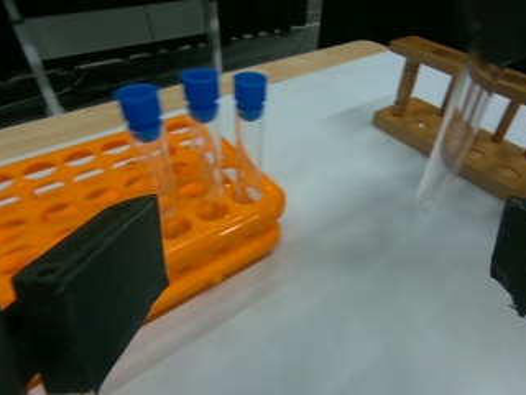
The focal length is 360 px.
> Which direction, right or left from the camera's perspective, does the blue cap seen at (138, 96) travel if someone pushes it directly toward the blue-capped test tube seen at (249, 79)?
Right.
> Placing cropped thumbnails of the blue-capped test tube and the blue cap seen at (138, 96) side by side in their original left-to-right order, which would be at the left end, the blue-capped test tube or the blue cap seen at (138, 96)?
The blue cap.
